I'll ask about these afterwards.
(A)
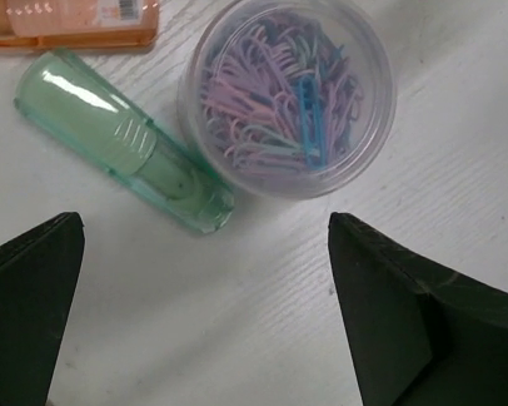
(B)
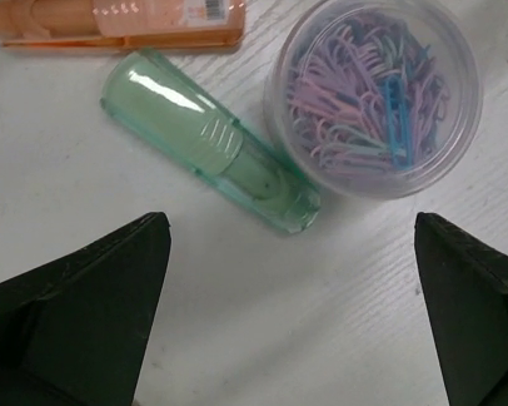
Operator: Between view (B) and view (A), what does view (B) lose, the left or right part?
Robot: right
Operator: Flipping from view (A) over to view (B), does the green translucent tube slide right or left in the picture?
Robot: right
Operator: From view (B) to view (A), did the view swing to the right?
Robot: yes
